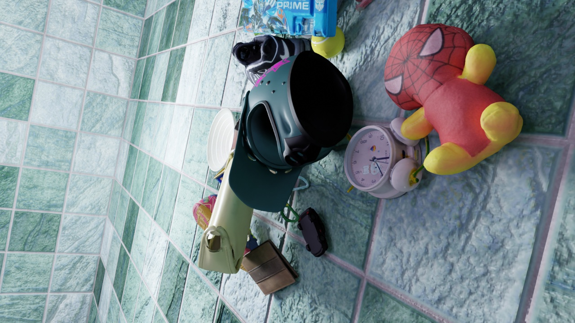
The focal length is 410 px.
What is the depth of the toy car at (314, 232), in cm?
77.2
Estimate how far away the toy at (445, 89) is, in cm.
53.7
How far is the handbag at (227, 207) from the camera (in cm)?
82.9
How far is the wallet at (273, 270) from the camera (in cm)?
85.5
